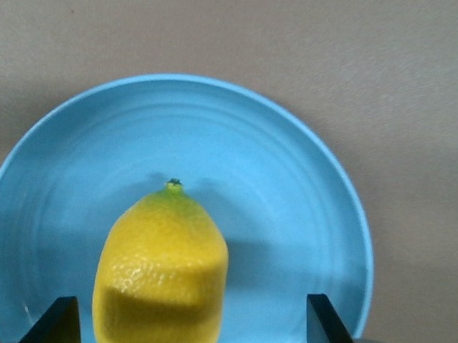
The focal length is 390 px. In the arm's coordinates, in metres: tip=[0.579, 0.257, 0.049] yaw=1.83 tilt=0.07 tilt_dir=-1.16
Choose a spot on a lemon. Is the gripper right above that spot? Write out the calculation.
Lemon: pixel (161, 283)
Going straight down, the gripper lands at: (194, 300)
Offset right in the image: about -0.012 m
Offset up in the image: about 0.013 m
Image right, in the arm's axes = (cos(yaw), sin(yaw)) = (cos(1.83), sin(1.83)) = (-0.256, 0.967)
Image up, in the arm's axes = (-sin(yaw), cos(yaw)) = (-0.967, -0.256)
Move = offset right * image right + offset up * image up = -0.012 * (-0.256, 0.967) + 0.013 * (-0.967, -0.256) = (-0.009, -0.015) m
Goal = tip + move = (0.579, 0.257) + (-0.009, -0.015) = (0.570, 0.242) m
Length of the move = sqrt((-0.009)^2 + (-0.015)^2) = 0.017 m
Lined up (within 0.02 m)? 0.017 < 0.02, so yes
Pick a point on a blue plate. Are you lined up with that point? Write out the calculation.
Blue plate: pixel (297, 188)
Going straight down, the gripper lands at: (194, 300)
Offset right in the image: about 0.048 m
Offset up in the image: about 0.041 m
Image right, in the arm's axes = (cos(yaw), sin(yaw)) = (cos(1.83), sin(1.83)) = (-0.256, 0.967)
Image up, in the arm's axes = (-sin(yaw), cos(yaw)) = (-0.967, -0.256)
Move = offset right * image right + offset up * image up = 0.048 * (-0.256, 0.967) + 0.041 * (-0.967, -0.256) = (-0.052, 0.036) m
Goal = tip + move = (0.579, 0.257) + (-0.052, 0.036) = (0.527, 0.293) m
Length of the move = sqrt((-0.052)^2 + 0.036^2) = 0.063 m
Lined up (within 0.02 m)? 0.063 >= 0.02, so no
